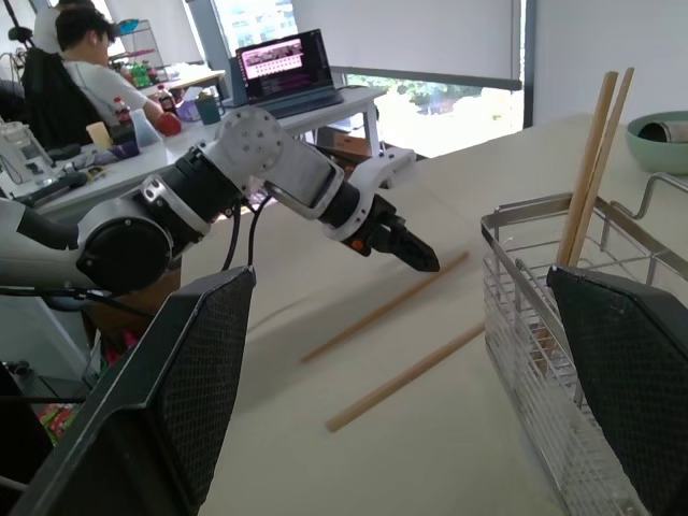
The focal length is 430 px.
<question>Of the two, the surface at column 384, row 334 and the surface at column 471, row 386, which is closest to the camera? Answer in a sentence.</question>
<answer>In this photo, of the surface at column 384, row 334 and the surface at column 471, row 386, the one closer to the camera is the surface at column 471, row 386.</answer>
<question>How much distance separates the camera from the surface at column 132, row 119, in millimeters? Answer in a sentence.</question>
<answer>From the lens, the surface at column 132, row 119 is about 1400 mm away.</answer>
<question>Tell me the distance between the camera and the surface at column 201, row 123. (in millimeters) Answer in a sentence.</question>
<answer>Along the camera's viewing axis, the surface at column 201, row 123 is 1547 mm out.</answer>
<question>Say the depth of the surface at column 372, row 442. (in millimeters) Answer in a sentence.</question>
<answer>The surface at column 372, row 442 lies at roughly 338 mm from the camera.</answer>
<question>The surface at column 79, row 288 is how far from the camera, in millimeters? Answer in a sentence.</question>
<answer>Along the camera's viewing axis, the surface at column 79, row 288 is 351 mm out.</answer>
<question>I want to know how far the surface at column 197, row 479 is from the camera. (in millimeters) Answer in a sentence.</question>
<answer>The picture puts the surface at column 197, row 479 at a depth of 67 mm.</answer>
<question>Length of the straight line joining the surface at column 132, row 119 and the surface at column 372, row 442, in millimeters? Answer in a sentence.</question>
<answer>The surface at column 132, row 119 and the surface at column 372, row 442 are 1414 mm apart.</answer>
